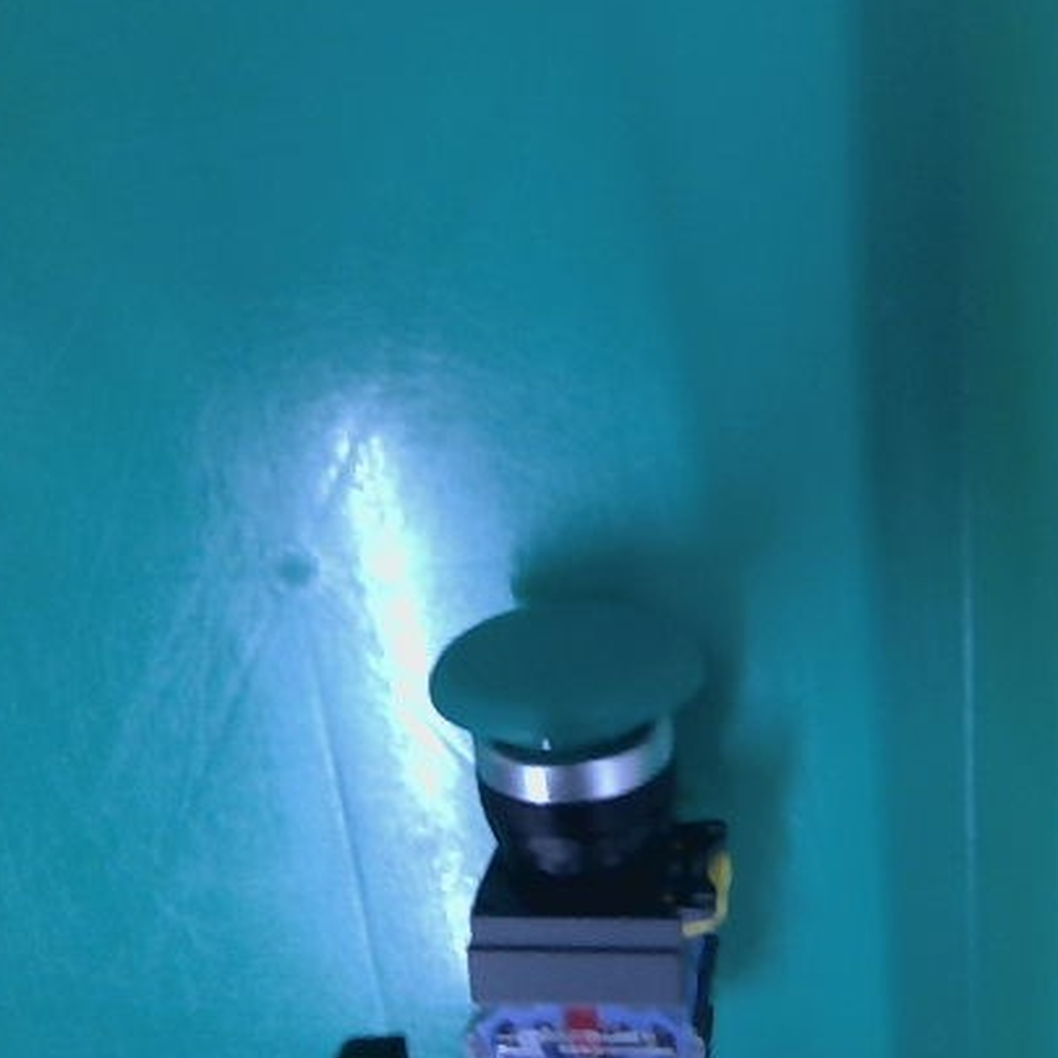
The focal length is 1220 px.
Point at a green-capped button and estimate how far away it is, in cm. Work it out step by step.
Location: (562, 677)
Edge pixels: (432, 679), (701, 679)
Size in pixels = 701 - 432 = 269 px
Actual size ≈ 4.0 cm
Distance = focal length * actual size / size in pixels = 1220 * 4.0 / 269 = 18.1 cm
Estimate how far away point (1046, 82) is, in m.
0.146
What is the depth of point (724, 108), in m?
0.163
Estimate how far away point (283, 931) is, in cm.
22.0
